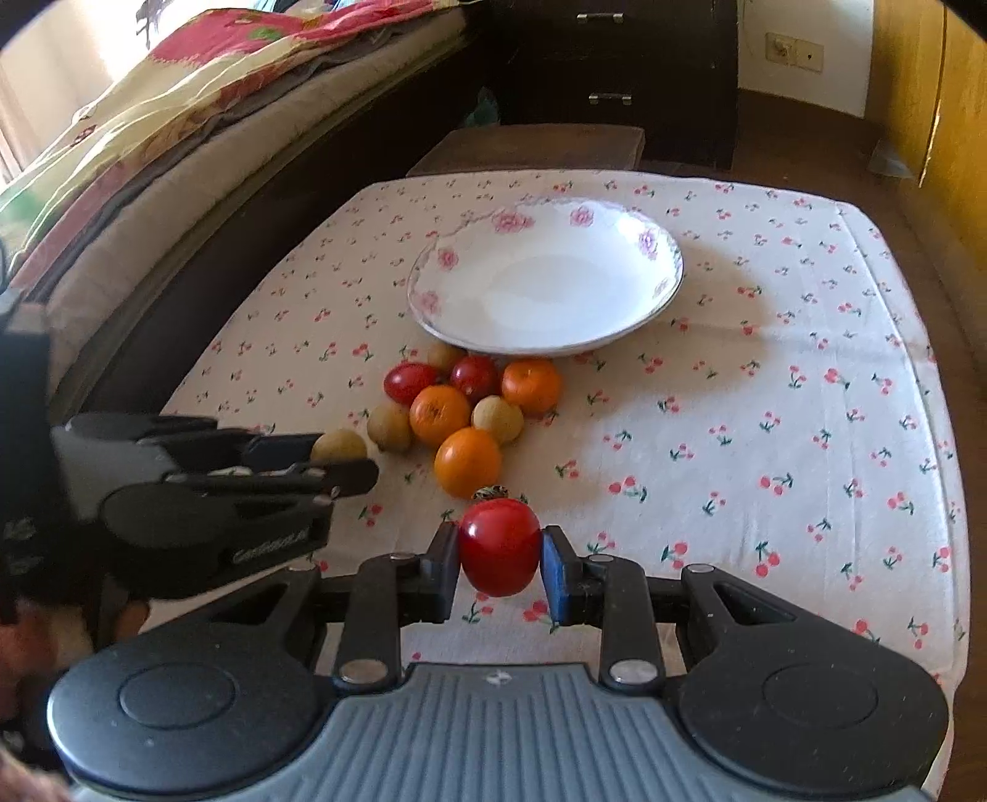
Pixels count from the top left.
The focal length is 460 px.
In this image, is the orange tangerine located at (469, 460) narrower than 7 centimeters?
yes
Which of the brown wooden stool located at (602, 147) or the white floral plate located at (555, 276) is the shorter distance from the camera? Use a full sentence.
In the depth comparison of the brown wooden stool located at (602, 147) and the white floral plate located at (555, 276), the closer one is the white floral plate.
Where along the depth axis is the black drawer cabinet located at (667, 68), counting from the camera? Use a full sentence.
From the viewpoint of this photo, the black drawer cabinet located at (667, 68) is 67.6 centimeters away.
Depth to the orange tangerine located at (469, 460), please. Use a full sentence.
The orange tangerine located at (469, 460) has a depth from the camera of 21.8 centimeters.
